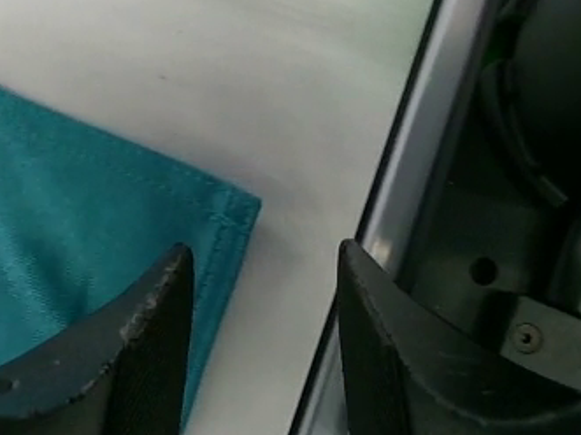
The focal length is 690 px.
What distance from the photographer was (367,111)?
0.170 meters

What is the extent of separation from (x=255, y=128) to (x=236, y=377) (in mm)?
59

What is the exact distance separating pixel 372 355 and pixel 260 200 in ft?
0.231

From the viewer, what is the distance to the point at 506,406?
0.074 meters

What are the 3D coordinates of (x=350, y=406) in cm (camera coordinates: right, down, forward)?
(1.1, 3.5, 13.1)

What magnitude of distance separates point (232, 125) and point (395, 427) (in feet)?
0.322

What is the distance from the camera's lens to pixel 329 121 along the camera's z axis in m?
0.168

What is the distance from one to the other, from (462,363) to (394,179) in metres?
0.084

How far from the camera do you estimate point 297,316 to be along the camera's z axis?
165mm

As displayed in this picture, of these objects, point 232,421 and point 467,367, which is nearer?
point 467,367

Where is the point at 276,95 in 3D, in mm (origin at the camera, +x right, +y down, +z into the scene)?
(-4, -30, 168)

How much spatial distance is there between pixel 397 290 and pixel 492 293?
0.048 metres

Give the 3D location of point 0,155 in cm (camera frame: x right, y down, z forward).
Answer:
(-6.9, -1.5, 16.0)

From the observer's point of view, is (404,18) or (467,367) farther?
(404,18)

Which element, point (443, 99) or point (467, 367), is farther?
point (443, 99)

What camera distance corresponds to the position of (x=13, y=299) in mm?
158

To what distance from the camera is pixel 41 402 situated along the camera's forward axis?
7.3 cm

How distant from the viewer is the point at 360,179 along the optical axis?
0.168 metres

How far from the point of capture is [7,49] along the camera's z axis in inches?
6.38

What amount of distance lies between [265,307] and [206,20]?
7.2cm

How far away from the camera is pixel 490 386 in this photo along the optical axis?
82 mm
